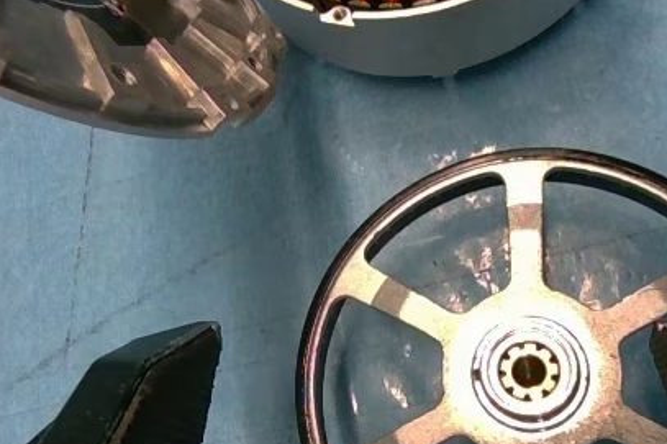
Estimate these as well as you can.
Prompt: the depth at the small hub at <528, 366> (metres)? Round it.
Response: 0.11 metres

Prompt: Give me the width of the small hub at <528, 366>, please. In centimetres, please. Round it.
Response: 2 centimetres

